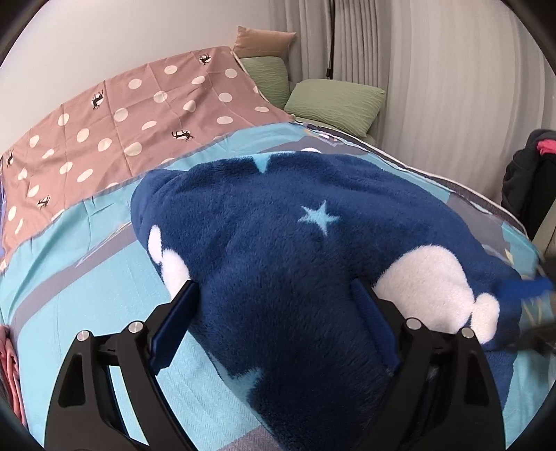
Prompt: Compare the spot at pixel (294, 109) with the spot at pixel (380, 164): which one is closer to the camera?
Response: The spot at pixel (380, 164)

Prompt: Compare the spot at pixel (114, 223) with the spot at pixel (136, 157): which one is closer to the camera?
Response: The spot at pixel (114, 223)

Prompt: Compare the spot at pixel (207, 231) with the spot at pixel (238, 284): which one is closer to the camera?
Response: The spot at pixel (238, 284)

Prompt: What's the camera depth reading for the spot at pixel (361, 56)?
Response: Around 827 mm

